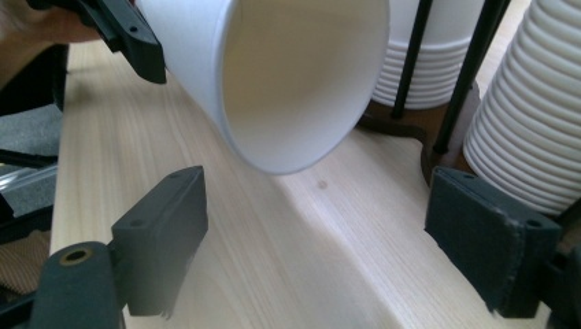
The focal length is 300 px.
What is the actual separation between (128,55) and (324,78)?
0.270ft

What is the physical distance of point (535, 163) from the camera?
128mm

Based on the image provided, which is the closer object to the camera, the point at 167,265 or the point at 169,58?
the point at 167,265

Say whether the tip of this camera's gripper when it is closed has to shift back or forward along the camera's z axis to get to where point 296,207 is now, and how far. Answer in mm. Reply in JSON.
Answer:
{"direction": "forward", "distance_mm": 55}

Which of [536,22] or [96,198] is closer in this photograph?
[536,22]

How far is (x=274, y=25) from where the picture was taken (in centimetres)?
14.2

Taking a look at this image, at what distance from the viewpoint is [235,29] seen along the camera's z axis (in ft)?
0.517

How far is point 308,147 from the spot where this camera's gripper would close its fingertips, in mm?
17

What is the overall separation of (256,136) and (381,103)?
120mm

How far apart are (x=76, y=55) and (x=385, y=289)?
390 mm

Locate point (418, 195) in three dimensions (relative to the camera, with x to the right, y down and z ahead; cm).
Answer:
(7.2, 1.8, 16.7)

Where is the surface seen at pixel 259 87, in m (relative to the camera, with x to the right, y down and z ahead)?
(-0.015, -0.037, 0.144)

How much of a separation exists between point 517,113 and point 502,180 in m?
0.035

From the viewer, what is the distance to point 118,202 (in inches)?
7.10

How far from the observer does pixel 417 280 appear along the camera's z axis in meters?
0.135

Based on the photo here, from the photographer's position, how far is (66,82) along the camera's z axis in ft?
0.960

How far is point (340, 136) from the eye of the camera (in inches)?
4.85

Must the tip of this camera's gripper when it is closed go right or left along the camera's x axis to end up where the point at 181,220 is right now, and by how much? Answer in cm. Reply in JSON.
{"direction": "left", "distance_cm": 3.6}

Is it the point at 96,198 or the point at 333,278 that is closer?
the point at 333,278

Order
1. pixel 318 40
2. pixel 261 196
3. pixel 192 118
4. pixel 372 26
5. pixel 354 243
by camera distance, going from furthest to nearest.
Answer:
pixel 192 118 > pixel 261 196 > pixel 354 243 > pixel 318 40 > pixel 372 26

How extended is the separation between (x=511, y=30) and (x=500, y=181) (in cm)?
23.7

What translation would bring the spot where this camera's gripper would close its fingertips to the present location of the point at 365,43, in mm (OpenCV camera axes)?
(20, -53, 1)

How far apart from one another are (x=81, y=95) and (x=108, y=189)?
5.48 inches

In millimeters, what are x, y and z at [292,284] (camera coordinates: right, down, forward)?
(1, 56, 138)

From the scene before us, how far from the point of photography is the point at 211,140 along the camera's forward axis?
0.699ft

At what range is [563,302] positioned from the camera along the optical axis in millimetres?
58

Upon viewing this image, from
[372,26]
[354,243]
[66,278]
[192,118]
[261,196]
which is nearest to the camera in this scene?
[66,278]
